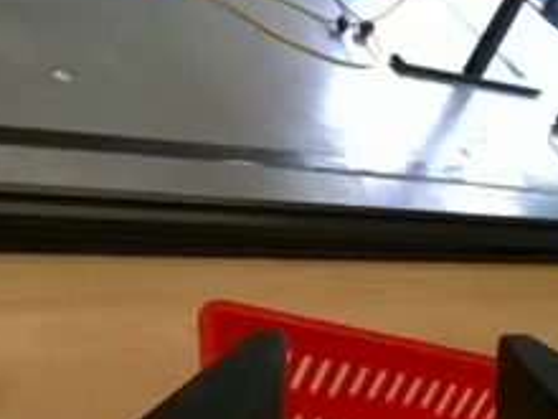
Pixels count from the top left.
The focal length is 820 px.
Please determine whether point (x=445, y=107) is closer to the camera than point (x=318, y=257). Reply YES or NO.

NO

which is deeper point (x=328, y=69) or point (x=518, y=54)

point (x=518, y=54)

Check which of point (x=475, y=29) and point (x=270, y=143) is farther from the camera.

point (x=475, y=29)

